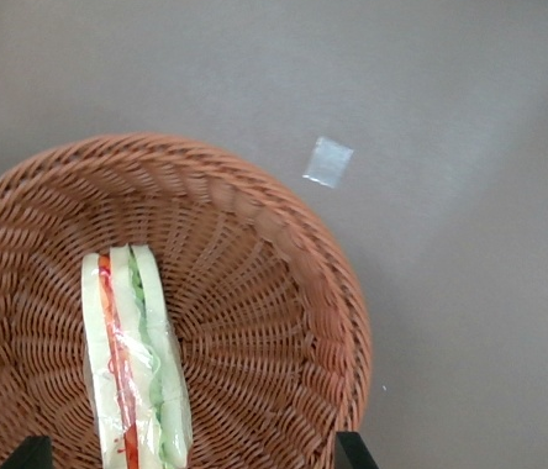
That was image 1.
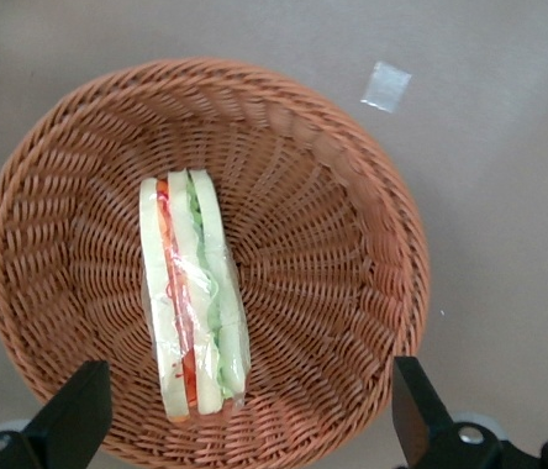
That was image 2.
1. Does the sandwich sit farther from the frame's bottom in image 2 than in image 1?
yes
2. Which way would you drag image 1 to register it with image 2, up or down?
up
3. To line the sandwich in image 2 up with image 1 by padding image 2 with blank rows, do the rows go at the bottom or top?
top
